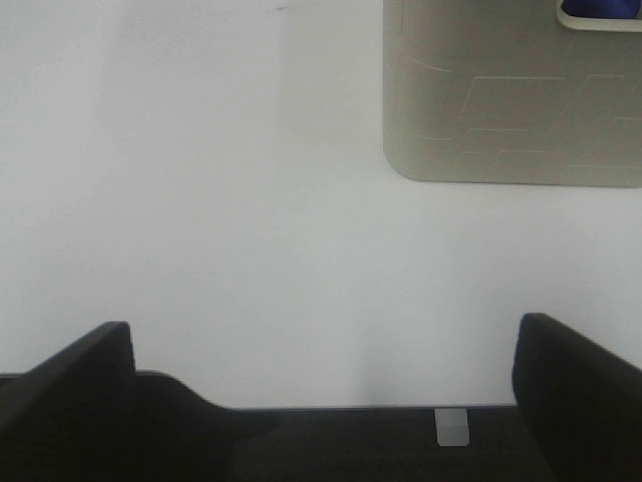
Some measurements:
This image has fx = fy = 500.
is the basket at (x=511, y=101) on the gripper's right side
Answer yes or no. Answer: Yes.
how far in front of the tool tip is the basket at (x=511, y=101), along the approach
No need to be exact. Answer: About 0.15 meters.
